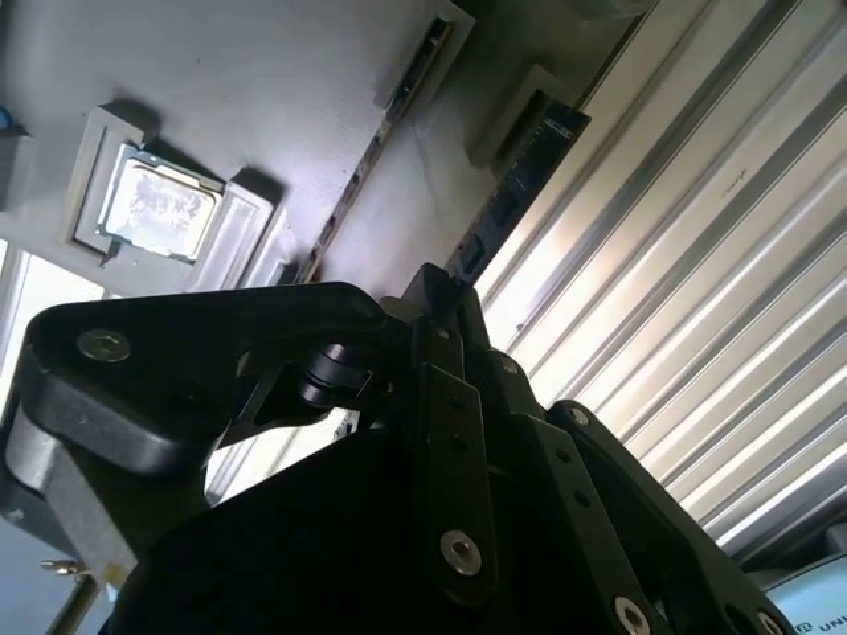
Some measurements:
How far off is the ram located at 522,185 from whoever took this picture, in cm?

Approximately 13.7 cm.

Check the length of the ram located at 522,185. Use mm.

My estimate is 55 mm.

